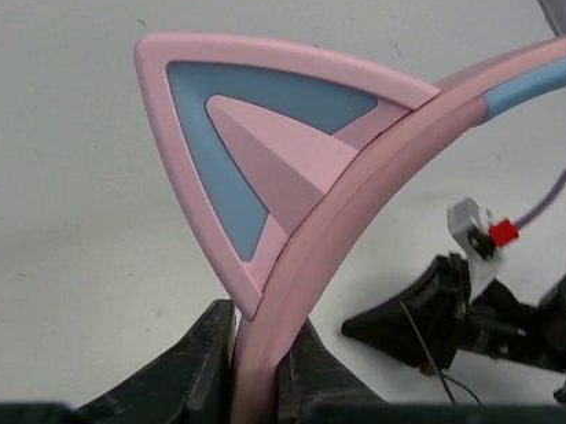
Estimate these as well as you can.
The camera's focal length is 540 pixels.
<question>Tell me the distance from the viewpoint to pixel x=171, y=51. (Unit: centimetres)</question>
<answer>Pixel x=171, y=51 sits about 9.5 cm away.</answer>
<question>Work out how far pixel x=533, y=239 is from the camera's viewpoint. (Unit: centimetres)</question>
<answer>I'd say 65.6 cm.</answer>
<question>Need the farther of pixel x=565, y=227 and pixel x=342, y=213 from the camera.</question>
<answer>My answer is pixel x=565, y=227.</answer>
<question>the depth at pixel x=539, y=391? (Unit: centimetres)</question>
<answer>Roughly 57.7 cm.</answer>
<question>How far apart are pixel x=533, y=239 and pixel x=342, y=213 in real space, point to point? (Unit: centimetres)</question>
<answer>roughly 63.2 cm</answer>
<question>Can you tell how far pixel x=285, y=249 is from the camera? (Unit: centimetres)</question>
<answer>10.0 cm, roughly.</answer>
